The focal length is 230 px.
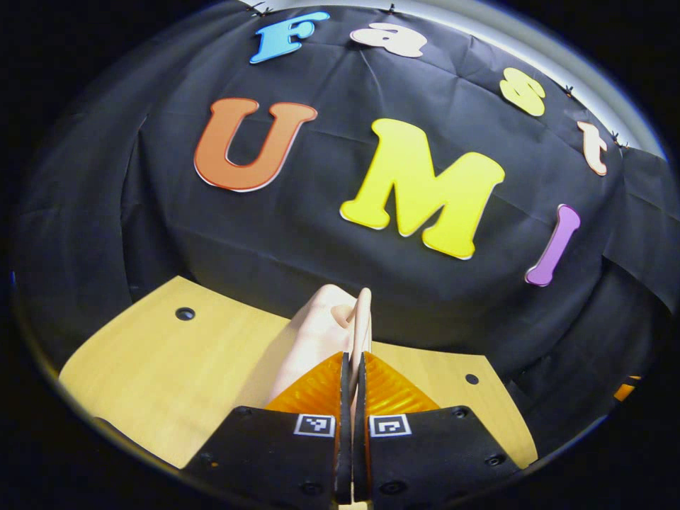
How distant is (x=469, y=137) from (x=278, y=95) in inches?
18.26

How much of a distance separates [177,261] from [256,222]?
32.0cm

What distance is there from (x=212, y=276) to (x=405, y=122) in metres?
0.658

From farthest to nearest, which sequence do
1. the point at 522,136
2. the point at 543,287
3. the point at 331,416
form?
1. the point at 543,287
2. the point at 522,136
3. the point at 331,416

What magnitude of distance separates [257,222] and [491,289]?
2.096 feet

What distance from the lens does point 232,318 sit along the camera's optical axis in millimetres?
512

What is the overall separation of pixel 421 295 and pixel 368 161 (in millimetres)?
379

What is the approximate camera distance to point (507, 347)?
583 millimetres

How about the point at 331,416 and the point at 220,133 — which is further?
the point at 220,133

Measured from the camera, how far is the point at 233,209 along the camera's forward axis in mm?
492

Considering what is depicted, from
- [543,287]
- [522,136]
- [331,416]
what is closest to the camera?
[331,416]

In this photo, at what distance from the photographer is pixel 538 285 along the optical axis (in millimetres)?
486

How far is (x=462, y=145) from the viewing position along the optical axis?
40.0 centimetres

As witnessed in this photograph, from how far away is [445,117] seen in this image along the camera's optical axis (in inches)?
14.98

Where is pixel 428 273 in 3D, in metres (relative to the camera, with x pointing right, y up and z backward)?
(0.212, -0.049, -0.504)

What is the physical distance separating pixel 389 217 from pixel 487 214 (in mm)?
244

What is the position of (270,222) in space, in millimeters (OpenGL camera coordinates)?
(-161, 84, -500)

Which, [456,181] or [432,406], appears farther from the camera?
[456,181]

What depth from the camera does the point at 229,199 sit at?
1.589ft

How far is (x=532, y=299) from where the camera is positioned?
50.8cm

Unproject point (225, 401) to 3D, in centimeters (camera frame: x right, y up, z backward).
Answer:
(-20.6, -28.4, -27.0)

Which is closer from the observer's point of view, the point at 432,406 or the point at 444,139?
the point at 432,406

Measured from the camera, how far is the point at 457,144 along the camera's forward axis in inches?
15.75
